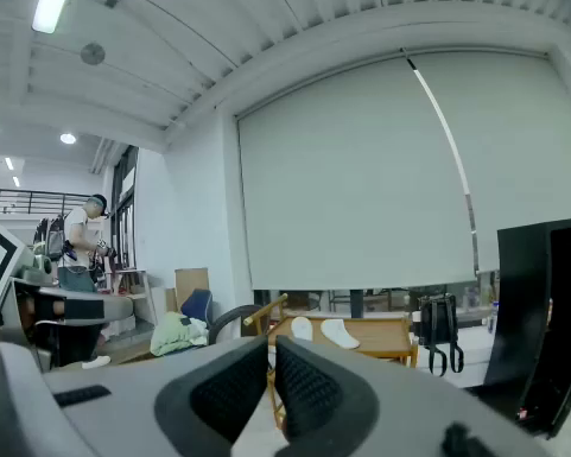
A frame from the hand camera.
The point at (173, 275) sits 6.1 ft from the camera.
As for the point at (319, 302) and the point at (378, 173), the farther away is the point at (319, 302).
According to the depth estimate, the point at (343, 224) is 4.2 ft from the camera.
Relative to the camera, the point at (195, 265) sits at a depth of 5.5 ft.
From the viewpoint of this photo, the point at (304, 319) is 3.0 ft away.
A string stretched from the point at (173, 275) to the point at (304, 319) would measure 5.7 ft.
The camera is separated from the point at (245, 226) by 5.5 ft.
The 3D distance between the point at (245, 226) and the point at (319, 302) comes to 3.3 ft.
